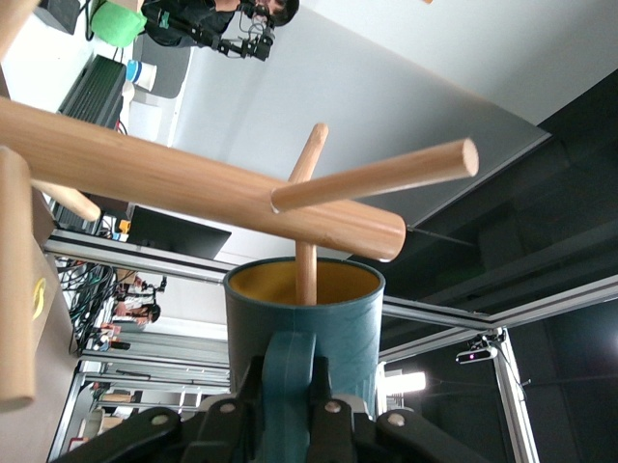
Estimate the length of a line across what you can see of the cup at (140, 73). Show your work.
Physical size ≈ 6.3 cm
Opposite edges: (137, 85), (143, 62)
Size in the image = √((143 − 137)² + (85 − 62)²) = 24 px
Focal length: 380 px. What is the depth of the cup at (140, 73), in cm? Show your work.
Distance = focal length × physical size / size in the image = 380 × 6.3 / 24 = 99.8 cm
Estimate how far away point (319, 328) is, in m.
0.15
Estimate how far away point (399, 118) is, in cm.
272.6
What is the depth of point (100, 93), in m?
0.68
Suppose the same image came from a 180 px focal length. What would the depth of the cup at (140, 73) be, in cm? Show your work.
Distance = focal length × physical size / size in the image = 180 × 6.3 / 24 = 47.2 cm
